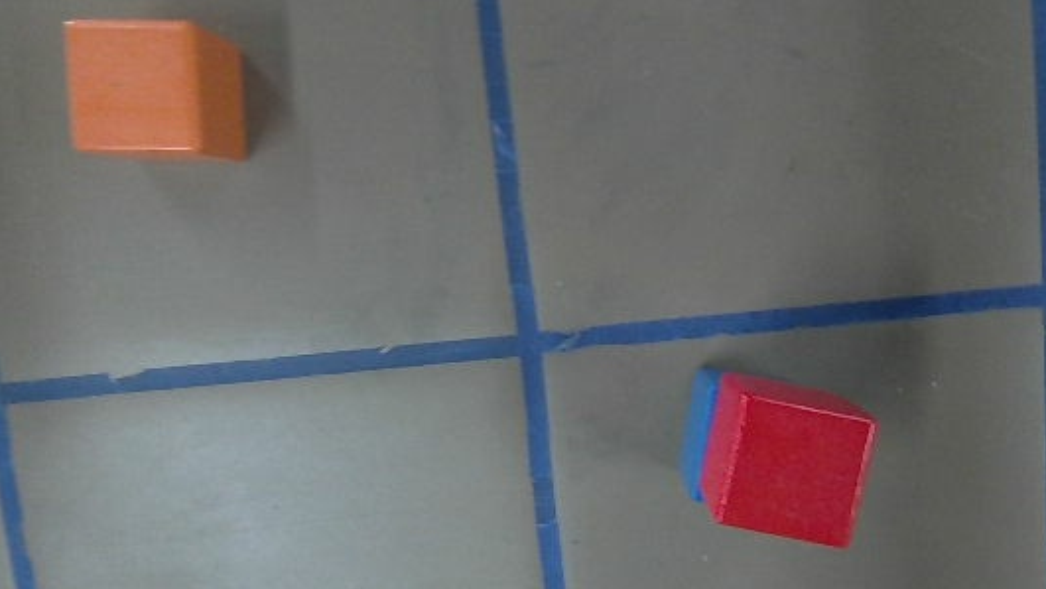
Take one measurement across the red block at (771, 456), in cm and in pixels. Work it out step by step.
Real size ~ 5.9 cm
Endpoints: (707, 443), (864, 477)
Size in pixels = sqrt((864 - 707)**2 + (477 - 443)**2) = 161 px
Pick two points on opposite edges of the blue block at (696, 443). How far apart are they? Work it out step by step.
Real size ~ 5.3 cm
Endpoints: (689, 493), (709, 369)
Size in pixels = sqrt((709 - 689)**2 + (493 - 369)**2) = 126 px
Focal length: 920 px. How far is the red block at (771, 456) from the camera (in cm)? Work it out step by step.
Distance from the camera = focal length * real size / size in pixels = 920 * 5.9 / 161 = 33.7 cm
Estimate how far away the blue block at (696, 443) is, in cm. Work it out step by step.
Distance from the camera = focal length * real size / size in pixels = 920 * 5.3 / 126 = 38.7 cm
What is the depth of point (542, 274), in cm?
40.6
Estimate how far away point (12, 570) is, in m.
0.423
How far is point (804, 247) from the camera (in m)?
0.405
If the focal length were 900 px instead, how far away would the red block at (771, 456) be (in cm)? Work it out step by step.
Distance from the camera = focal length * real size / size in pixels = 900 * 5.9 / 161 = 33.0 cm
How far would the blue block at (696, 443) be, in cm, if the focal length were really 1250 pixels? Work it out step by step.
Distance from the camera = focal length * real size / size in pixels = 1250 * 5.3 / 126 = 52.6 cm
